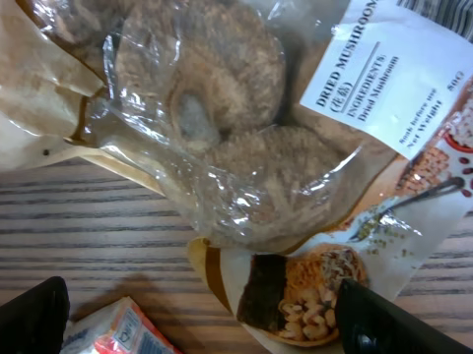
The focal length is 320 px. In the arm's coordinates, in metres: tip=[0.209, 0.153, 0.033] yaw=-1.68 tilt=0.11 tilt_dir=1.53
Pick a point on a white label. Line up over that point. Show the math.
White label: pixel (412, 45)
Going straight down, the gripper lands at: (205, 264)
Offset right in the picture ≈ 0.053 m
Offset up in the picture ≈ 0.067 m
Picture right, in the arm's axes = (cos(yaw), sin(yaw)) = (cos(-1.68), sin(-1.68)) = (-0.109, -0.994)
Picture up, in the arm's axes = (-sin(yaw), cos(yaw)) = (0.994, -0.109)
Move = offset right × picture right + offset up × picture up = 0.053 × (-0.109, -0.994) + 0.067 × (0.994, -0.109) = (0.061, -0.060) m
Goal = tip + move = (0.209, 0.153) + (0.061, -0.060) = (0.270, 0.093) m
Length of the move = √(0.061² + (-0.060)²) = 0.086 m
Lined up to begin with (within 0.02 m)? 0.086 ≥ 0.02, so no
